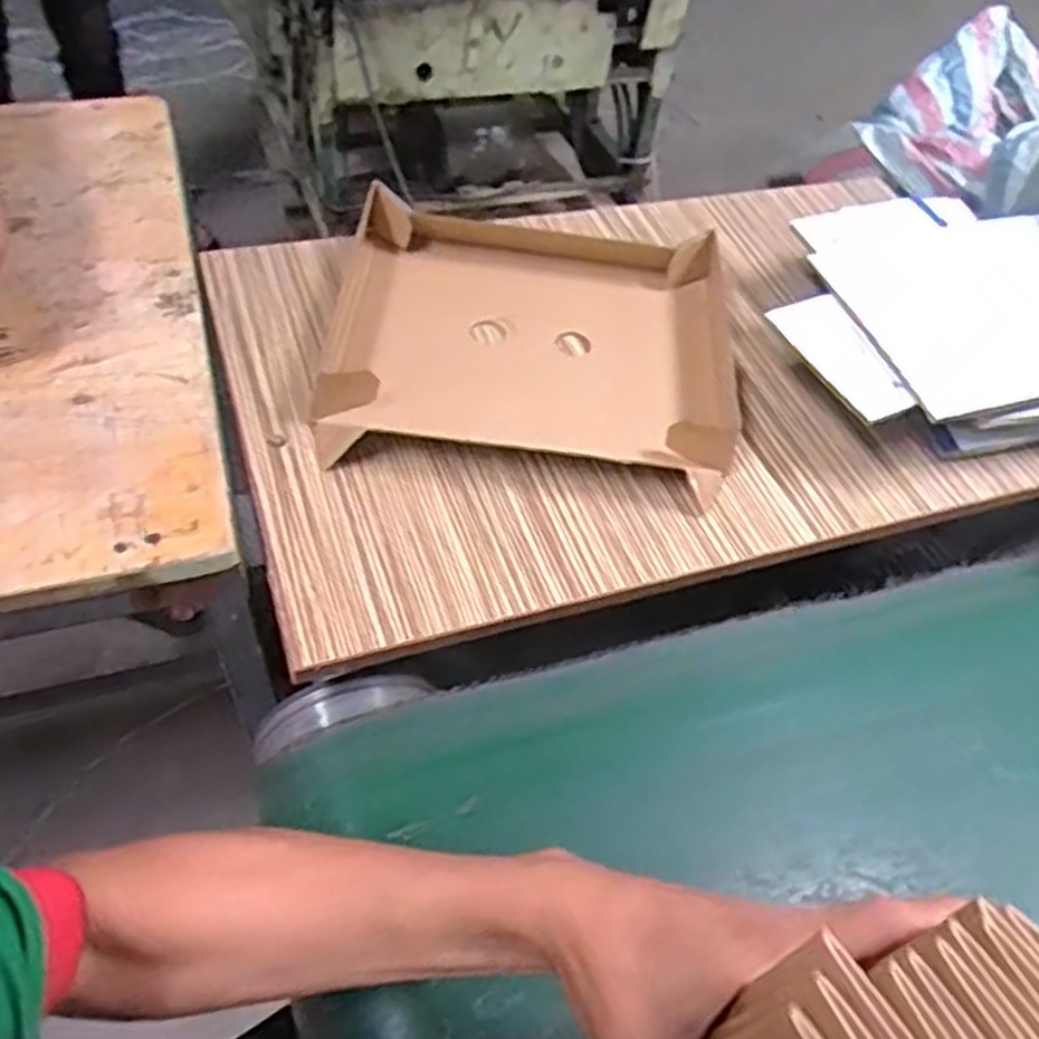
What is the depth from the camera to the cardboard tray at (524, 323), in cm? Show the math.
Edge pixels: (319, 360), (742, 422)
Real span across the line of sight ≈ 34.7 cm
Span in pixels = √((742 − 319)² + (422 − 360)²) = 428 px
Focal length ≈ 870 px
Depth = focal length × real span ÷ span in pixels = 870 × 34.7 ÷ 428 = 70.5 cm
